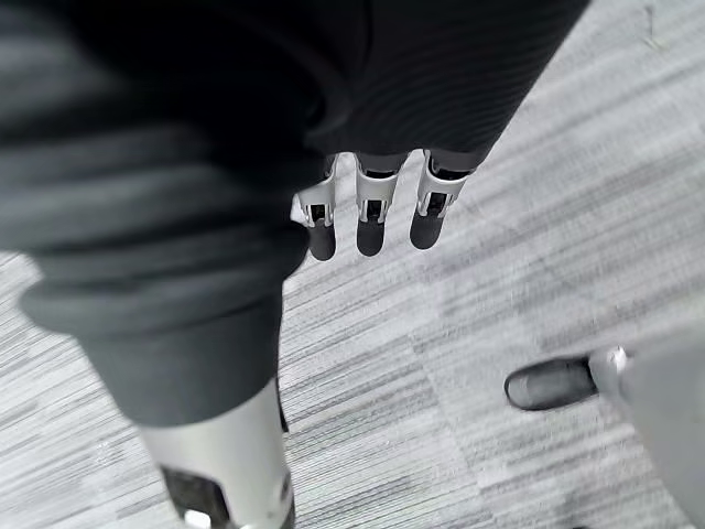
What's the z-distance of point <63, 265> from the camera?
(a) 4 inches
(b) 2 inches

b

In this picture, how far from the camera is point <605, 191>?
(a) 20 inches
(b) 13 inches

a

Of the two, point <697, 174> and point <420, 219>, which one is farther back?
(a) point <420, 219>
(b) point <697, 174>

b

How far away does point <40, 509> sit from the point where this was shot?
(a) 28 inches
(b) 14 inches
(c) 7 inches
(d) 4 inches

a

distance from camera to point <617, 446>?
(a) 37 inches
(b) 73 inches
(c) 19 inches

c

